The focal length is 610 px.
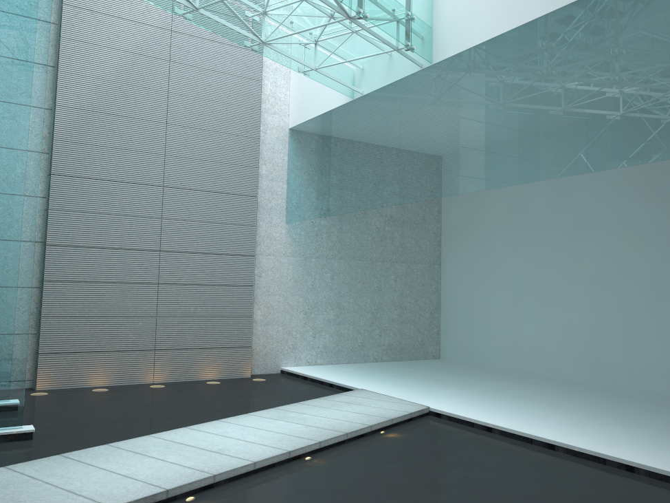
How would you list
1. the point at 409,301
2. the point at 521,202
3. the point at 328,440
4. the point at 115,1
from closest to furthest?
the point at 328,440 < the point at 115,1 < the point at 521,202 < the point at 409,301

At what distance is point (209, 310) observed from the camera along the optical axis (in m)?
6.07

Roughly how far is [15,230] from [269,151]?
341 centimetres

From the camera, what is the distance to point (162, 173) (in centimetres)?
585

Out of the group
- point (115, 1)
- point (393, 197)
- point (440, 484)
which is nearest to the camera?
point (440, 484)

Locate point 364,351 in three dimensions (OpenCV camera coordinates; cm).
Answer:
(35, 119, 726)

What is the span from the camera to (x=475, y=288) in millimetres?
7413

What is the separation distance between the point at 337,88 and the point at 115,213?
234 centimetres

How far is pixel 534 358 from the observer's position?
6.62 metres

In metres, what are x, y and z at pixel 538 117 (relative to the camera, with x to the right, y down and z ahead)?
(1.30, -0.86, 3.87)

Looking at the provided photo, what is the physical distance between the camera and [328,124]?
6.09m

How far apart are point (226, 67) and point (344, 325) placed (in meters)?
3.16

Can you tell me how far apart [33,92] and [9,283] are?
1.17m

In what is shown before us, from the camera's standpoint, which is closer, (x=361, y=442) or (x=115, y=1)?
(x=361, y=442)

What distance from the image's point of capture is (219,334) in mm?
6114

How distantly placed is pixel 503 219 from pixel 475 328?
136 cm

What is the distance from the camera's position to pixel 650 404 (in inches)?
194

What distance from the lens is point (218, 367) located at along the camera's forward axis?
20.0ft

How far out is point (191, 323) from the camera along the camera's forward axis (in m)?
5.97

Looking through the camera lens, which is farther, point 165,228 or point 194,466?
point 165,228

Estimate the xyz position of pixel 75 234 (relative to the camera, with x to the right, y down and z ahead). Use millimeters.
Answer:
(-2305, -154, 5423)

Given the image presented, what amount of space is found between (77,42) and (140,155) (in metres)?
1.14
